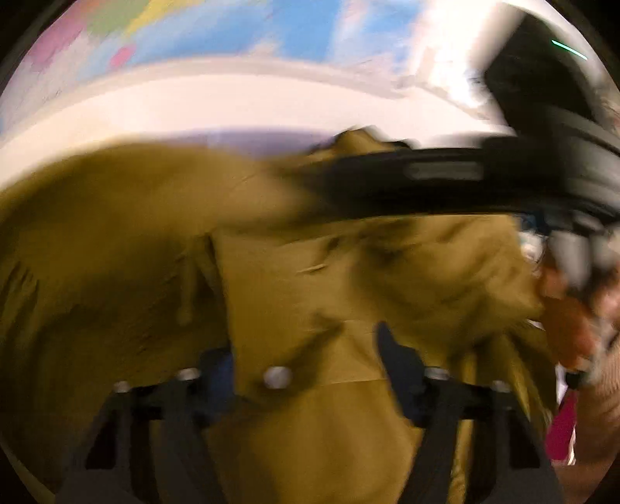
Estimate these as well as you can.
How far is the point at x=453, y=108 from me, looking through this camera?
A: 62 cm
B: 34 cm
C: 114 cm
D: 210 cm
B
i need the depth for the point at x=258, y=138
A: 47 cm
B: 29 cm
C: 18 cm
B
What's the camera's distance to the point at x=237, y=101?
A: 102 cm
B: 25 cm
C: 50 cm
B
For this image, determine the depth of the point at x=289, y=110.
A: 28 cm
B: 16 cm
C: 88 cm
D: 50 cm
A
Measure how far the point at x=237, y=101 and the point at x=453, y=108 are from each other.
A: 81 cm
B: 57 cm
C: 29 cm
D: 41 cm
D
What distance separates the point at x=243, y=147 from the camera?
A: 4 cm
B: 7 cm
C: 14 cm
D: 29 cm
D
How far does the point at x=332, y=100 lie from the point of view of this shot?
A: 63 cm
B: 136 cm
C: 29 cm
C
